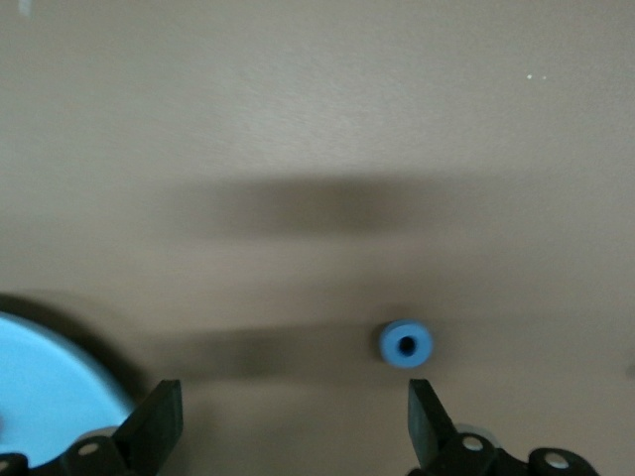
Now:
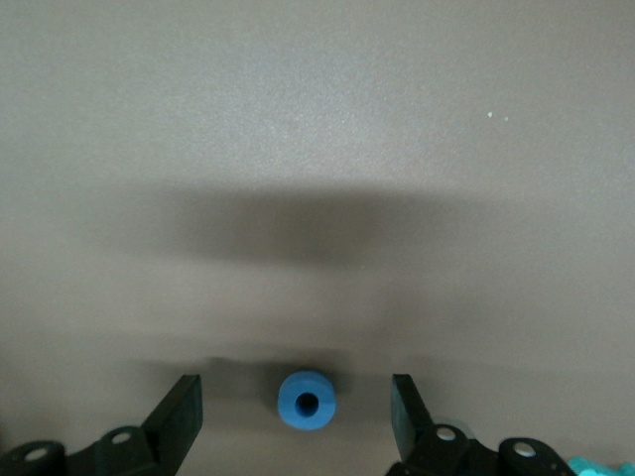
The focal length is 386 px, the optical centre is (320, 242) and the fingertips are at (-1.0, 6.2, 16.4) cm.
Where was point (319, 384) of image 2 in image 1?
[415, 328]
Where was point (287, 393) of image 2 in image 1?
[388, 339]
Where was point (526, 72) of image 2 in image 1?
[557, 34]
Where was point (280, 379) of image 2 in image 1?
[373, 329]
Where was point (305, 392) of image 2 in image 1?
[404, 336]
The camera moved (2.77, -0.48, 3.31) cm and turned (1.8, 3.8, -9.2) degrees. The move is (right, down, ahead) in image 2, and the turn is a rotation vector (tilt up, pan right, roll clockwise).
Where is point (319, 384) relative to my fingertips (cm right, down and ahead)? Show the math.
Same point in image 1: (415, 328)
Lens distortion: small
Without the rotation = (415, 328) rotated by (-1.8, -3.8, 9.2) degrees = (373, 352)
Shift in x = 373 - 319 = 54 px
Pixels from centre = 373 - 320 = 53 px
Depth = (focal length · move right - pixels from centre · move ahead) / shift = (386 · 2.77 - 53 · 3.31) / 54 = (1069.22 - 175.43) / 54 = 893.79 / 54 = 16.6 cm
Right of the camera = (x - centre x) · depth / focal length = (319 - 320) · 16.6 / 386 = 0.0 cm
Down from the camera = (y - centre y) · depth / focal length = (384 - 242) · 16.6 / 386 = 6.1 cm
From the fingertips = (right, down, depth) - fingertips = (0.0, 6.1, 16.6) - (-1.0, 6.2, 16.4) = (1.0, -0.1, 0.2) cm
Would the fingertips close on that exact spot? yes
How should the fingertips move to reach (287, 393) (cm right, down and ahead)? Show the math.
Same point in image 1: (388, 339)
Lens distortion: small
Without the rotation = (388, 339) rotated by (-1.8, -3.8, 9.2) degrees = (345, 359)
Shift in x = 345 - 287 = 58 px
Pixels from centre = 345 - 320 = 25 px
Depth = (focal length · move right - pixels from centre · move ahead) / shift = (386 · 2.77 - 25 · 3.31) / 58 = (1069.22 - 82.75) / 58 = 986.47 / 58 = 17.0 cm
Right of the camera = (x - centre x) · depth / focal length = (287 - 320) · 17.0 / 386 = -1.5 cm
Down from the camera = (y - centre y) · depth / focal length = (393 - 242) · 17.0 / 386 = 6.7 cm
From the fingertips = (right, down, depth) - fingertips = (-1.5, 6.7, 17.0) - (-1.0, 6.2, 16.4) = (-0.5, 0.5, 0.6) cm
Would the fingertips close on that exact spot? maybe
